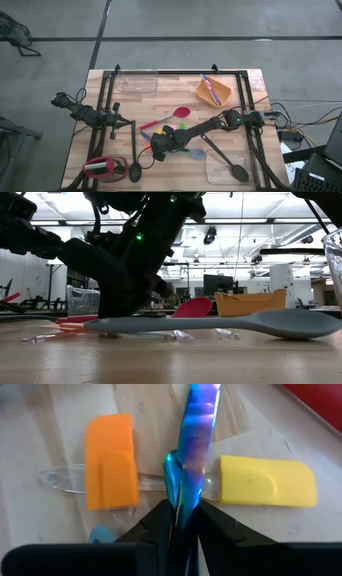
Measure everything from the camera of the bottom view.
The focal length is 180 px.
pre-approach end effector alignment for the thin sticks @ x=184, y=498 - Left: 0.3 centimeters, up: 1.3 centimeters
